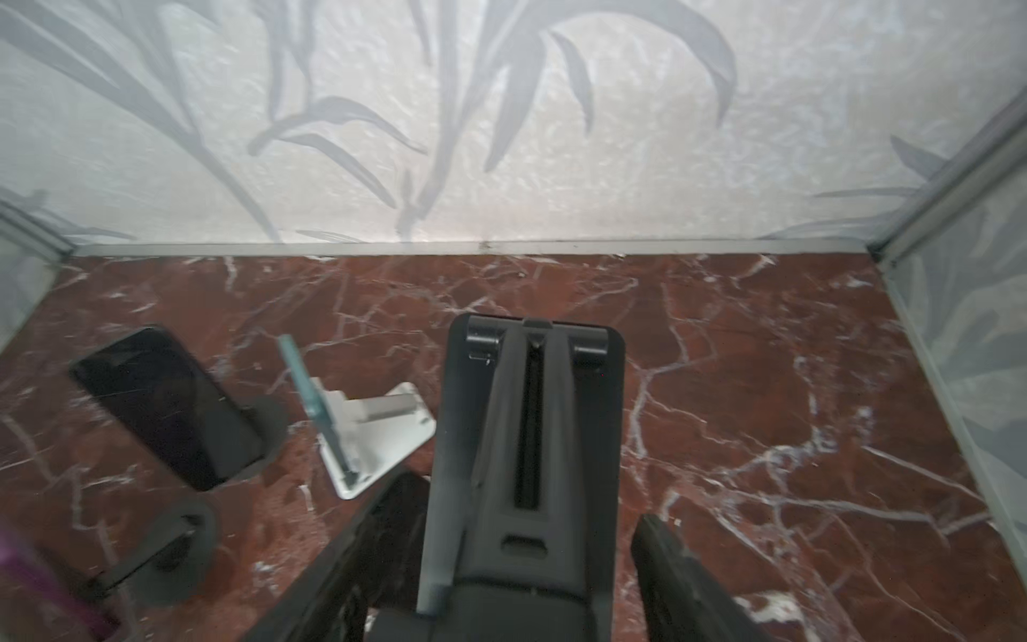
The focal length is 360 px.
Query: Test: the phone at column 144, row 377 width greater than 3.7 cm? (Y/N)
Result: Y.
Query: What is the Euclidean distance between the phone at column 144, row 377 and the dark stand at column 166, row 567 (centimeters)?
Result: About 18.2 cm.
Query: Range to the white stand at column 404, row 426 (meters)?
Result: 0.369 m or so.
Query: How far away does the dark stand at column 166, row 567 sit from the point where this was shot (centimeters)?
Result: Depth: 34.2 cm.
